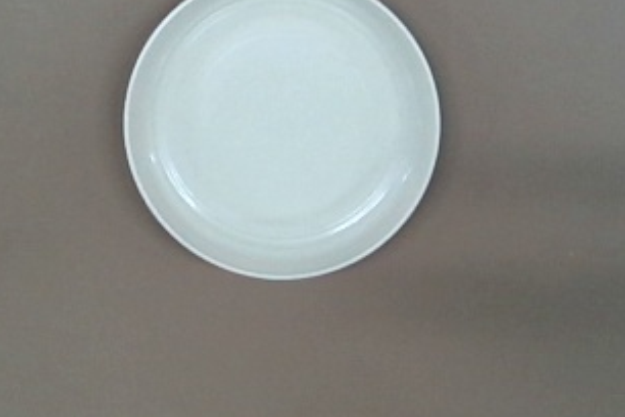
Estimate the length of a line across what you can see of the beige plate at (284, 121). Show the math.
Physical size ≈ 19.9 cm
Opposite edges: (123, 124), (440, 124)
Size in pixels = 440 - 123 = 317 px
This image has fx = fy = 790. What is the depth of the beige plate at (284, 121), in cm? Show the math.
Depth = focal length * physical size / size in pixels = 790 * 19.9 / 317 = 49.6 cm
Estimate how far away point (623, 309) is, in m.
0.542
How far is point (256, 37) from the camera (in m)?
0.502
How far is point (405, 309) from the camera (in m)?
0.546
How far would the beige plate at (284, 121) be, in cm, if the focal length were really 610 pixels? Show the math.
Depth = focal length * physical size / size in pixels = 610 * 19.9 / 317 = 38.3 cm
